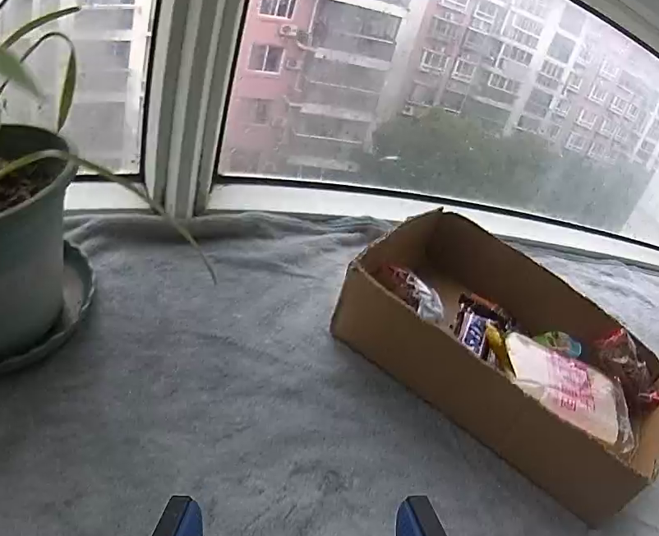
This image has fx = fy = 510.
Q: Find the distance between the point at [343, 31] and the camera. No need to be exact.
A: 43 cm
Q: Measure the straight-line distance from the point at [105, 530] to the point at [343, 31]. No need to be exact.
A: 43 cm
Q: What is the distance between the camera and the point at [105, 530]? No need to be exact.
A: 21 cm
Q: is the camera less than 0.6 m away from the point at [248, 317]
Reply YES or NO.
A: YES
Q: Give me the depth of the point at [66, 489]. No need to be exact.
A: 22 cm
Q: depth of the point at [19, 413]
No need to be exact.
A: 25 cm
